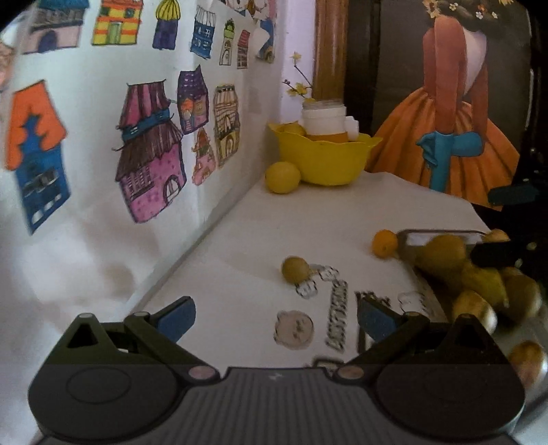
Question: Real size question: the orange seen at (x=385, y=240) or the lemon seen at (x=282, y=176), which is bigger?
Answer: lemon

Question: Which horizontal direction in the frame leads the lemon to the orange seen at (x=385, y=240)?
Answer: right

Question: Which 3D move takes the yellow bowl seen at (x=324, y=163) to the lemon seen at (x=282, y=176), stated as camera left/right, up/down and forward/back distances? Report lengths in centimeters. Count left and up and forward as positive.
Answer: 7.3, -2.8, -0.5

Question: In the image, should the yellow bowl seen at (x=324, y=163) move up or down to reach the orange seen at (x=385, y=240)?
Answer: down

